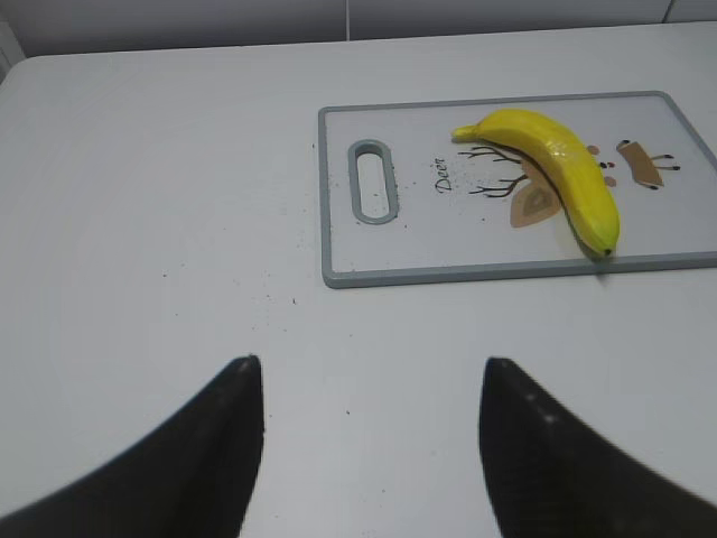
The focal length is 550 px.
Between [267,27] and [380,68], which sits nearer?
[380,68]

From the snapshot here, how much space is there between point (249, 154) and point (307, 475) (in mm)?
306

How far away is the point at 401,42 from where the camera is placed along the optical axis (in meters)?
0.65

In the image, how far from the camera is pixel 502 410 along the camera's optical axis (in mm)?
103

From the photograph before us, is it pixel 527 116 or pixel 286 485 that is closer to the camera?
pixel 286 485

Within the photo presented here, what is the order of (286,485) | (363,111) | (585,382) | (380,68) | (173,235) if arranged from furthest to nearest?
(380,68)
(363,111)
(173,235)
(585,382)
(286,485)

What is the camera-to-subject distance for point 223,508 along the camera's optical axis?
0.09 m

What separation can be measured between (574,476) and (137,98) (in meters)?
0.60

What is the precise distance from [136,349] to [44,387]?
0.06 meters

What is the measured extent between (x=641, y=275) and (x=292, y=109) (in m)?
0.36

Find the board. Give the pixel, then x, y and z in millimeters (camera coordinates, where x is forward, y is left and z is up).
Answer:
[448,252], at (434, -69, -1)

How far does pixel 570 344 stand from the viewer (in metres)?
0.39

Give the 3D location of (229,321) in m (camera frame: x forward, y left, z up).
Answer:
(0.402, 0.097, -0.050)

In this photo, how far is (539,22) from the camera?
68.8cm

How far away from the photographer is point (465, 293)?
415 millimetres

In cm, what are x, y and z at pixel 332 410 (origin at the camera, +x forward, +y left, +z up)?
(35.7, 1.9, -10.3)

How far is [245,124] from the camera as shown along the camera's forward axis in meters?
0.55

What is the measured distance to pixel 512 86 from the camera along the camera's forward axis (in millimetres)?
587
